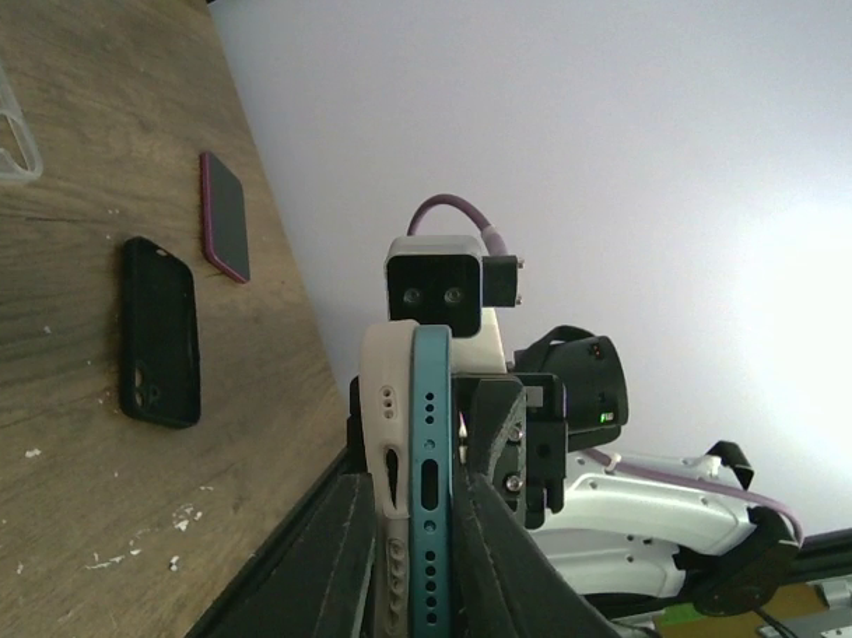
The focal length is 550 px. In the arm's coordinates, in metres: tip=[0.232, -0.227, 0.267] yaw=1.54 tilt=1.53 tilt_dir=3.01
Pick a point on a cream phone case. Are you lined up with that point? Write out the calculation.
Cream phone case: pixel (388, 456)
Spot straight below the gripper: (413, 506)
Gap right in the picture ≈ -0.005 m
Gap up in the picture ≈ 0.008 m
Picture right, in the arm's axes = (cos(yaw), sin(yaw)) = (cos(1.54), sin(1.54)) = (0.031, 1.000)
Picture up, in the arm's axes = (-sin(yaw), cos(yaw)) = (-1.000, 0.031)
Move = gap right × picture right + gap up × picture up = -0.005 × (0.031, 1.000) + 0.008 × (-1.000, 0.031) = (-0.008, -0.005) m
New position = tip + move = (0.232, -0.227) + (-0.008, -0.005) = (0.224, -0.232) m
Length of the move = √((-0.008)² + (-0.005)²) = 0.009 m
Lined up (within 0.02 m)? 0.009 < 0.02, so yes
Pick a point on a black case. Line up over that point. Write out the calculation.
Black case: pixel (161, 333)
Spot straight below the gripper: (413, 506)
Gap right in the picture ≈ 0.079 m (measured in the arm's xy plane; from this camera angle, the point appears left of the landing spot)
Gap up in the picture ≈ 0.302 m
Picture right, in the arm's axes = (cos(yaw), sin(yaw)) = (cos(1.54), sin(1.54)) = (0.031, 1.000)
Picture up, in the arm's axes = (-sin(yaw), cos(yaw)) = (-1.000, 0.031)
Move = gap right × picture right + gap up × picture up = 0.079 × (0.031, 1.000) + 0.302 × (-1.000, 0.031) = (-0.300, 0.088) m
New position = tip + move = (0.232, -0.227) + (-0.300, 0.088) = (-0.068, -0.139) m
Length of the move = √((-0.300)² + 0.088²) = 0.313 m
Lined up before moving (within 0.02 m)? 0.313 ≥ 0.02, so no
